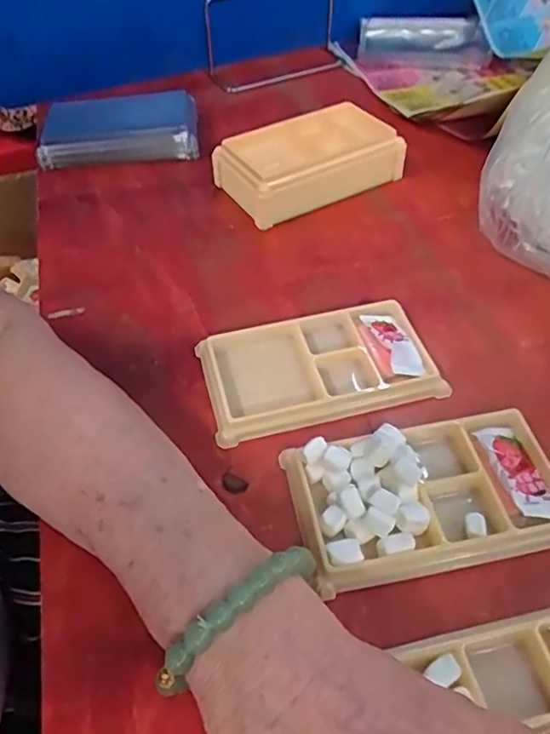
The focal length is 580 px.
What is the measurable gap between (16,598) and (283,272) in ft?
1.027

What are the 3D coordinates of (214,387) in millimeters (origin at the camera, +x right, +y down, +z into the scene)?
(-36, 12, 338)

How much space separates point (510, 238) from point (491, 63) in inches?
12.83

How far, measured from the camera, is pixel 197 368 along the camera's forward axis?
358mm

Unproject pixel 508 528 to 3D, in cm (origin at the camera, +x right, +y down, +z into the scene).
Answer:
(11.1, 7.7, 27.5)

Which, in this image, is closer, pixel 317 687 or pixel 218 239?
pixel 317 687

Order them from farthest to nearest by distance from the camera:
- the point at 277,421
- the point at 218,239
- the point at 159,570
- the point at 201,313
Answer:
the point at 218,239, the point at 201,313, the point at 277,421, the point at 159,570

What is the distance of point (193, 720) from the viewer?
23.5cm

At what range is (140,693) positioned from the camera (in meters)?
0.242

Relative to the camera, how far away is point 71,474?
242 mm

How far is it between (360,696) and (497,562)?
4.45 inches

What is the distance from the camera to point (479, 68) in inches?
24.49

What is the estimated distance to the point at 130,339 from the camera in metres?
0.378

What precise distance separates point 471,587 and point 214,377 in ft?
0.579

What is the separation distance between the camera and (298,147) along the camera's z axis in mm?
469

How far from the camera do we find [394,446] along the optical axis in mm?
291

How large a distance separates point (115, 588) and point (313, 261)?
0.253 meters

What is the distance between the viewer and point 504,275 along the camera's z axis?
41.3cm

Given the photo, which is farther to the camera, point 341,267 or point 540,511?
point 341,267

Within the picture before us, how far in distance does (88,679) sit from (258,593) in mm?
101

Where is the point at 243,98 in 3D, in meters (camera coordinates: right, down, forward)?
(-0.032, -0.278, 0.596)

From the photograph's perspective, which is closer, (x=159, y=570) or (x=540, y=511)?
(x=159, y=570)

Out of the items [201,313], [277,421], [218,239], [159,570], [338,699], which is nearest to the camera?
[338,699]
